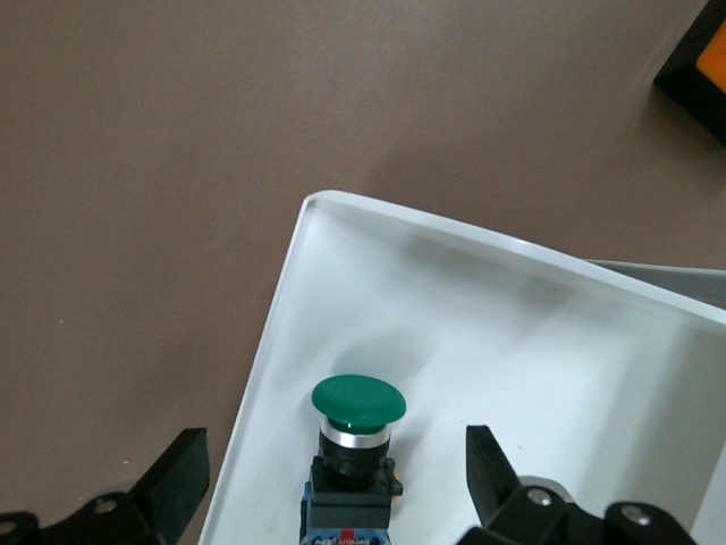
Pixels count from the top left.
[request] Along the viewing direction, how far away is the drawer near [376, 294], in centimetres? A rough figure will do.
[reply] Estimated at 19 centimetres.
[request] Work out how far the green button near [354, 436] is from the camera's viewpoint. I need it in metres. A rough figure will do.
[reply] I'd say 0.17 metres.
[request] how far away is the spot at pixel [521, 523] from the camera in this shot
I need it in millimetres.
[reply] 94 millimetres from the camera.
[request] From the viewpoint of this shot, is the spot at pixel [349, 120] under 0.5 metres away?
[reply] yes
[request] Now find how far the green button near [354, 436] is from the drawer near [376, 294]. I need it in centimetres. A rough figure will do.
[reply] The distance is about 6 centimetres.
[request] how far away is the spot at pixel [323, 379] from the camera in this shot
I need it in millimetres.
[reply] The camera is 191 millimetres from the spot at pixel [323, 379].
